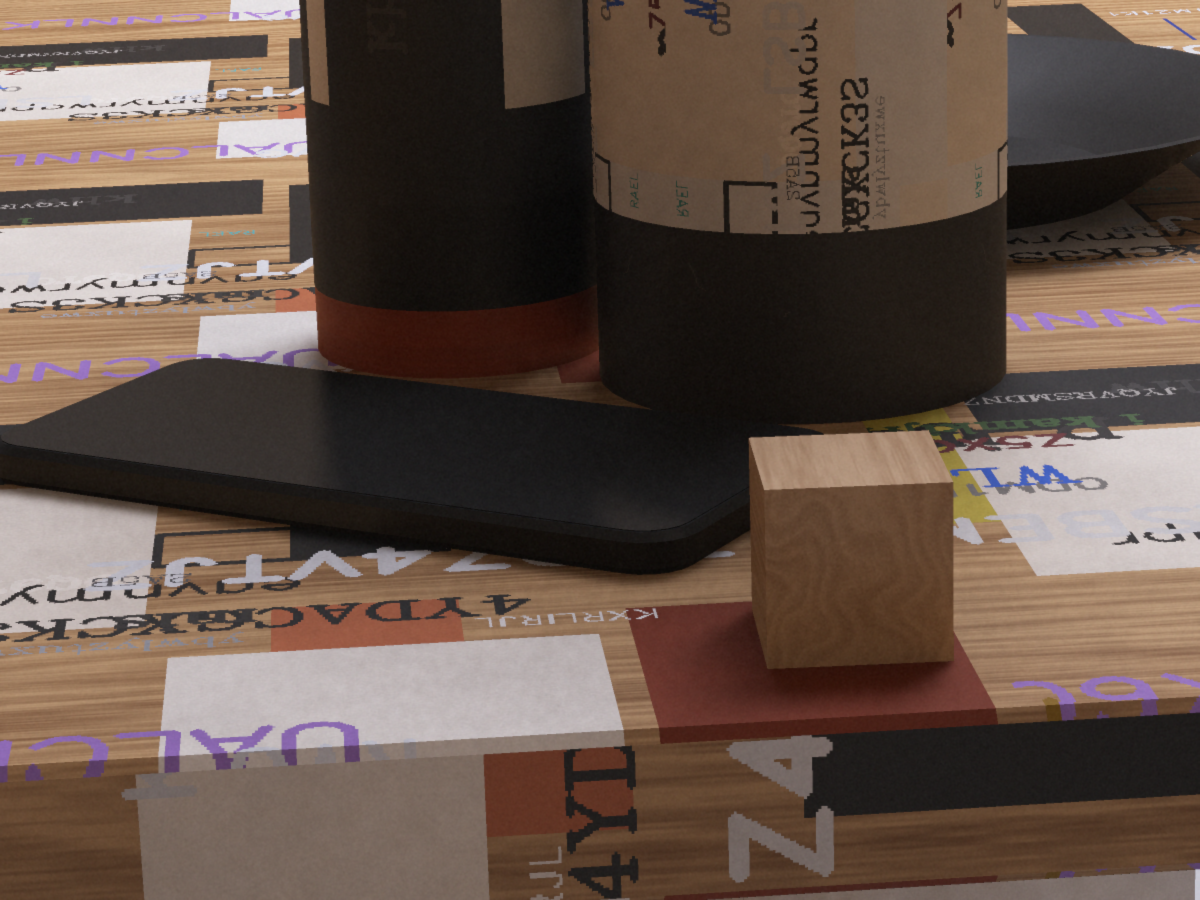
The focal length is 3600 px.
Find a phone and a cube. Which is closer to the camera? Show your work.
Phone: at (405, 462), depth ≈ 69.0 cm
Cube: at (851, 549), depth ≈ 59.0 cm
Depths: 59.0 < 69.0
Closer to the camera: cube
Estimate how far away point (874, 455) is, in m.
0.604
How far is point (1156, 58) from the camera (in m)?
0.997
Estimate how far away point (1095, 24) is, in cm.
119.0
